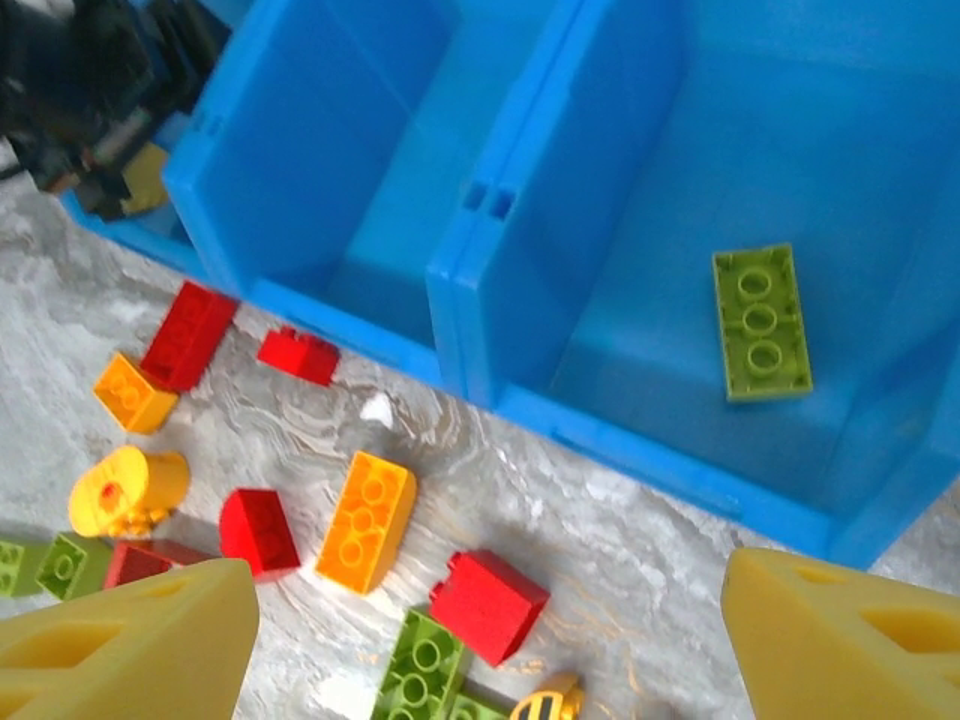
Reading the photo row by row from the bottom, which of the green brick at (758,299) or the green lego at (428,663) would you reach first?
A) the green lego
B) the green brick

A

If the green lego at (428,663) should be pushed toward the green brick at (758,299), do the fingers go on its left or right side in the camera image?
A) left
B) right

A

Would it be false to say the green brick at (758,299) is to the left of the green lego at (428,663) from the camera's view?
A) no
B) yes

B

